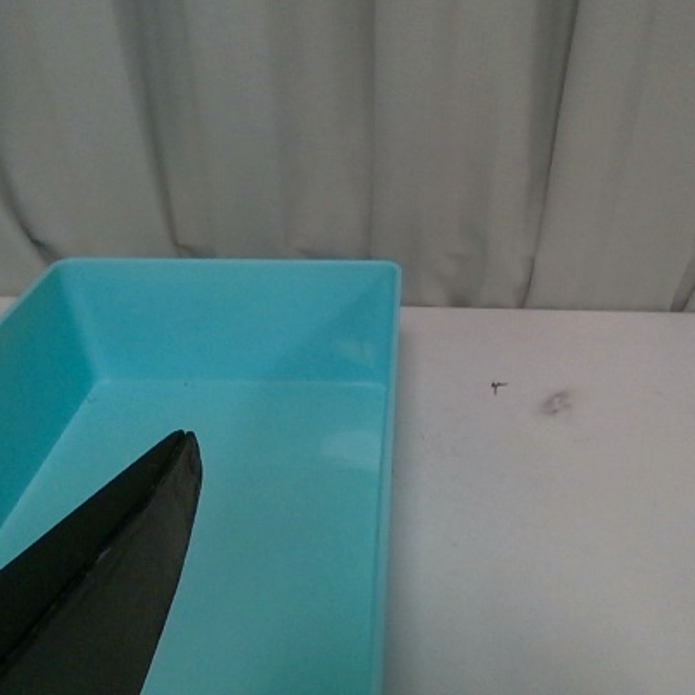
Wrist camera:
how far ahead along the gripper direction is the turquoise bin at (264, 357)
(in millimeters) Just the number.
338
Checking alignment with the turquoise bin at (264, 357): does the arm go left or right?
left
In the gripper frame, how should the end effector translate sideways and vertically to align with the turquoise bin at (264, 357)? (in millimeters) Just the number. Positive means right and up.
[-111, -227]
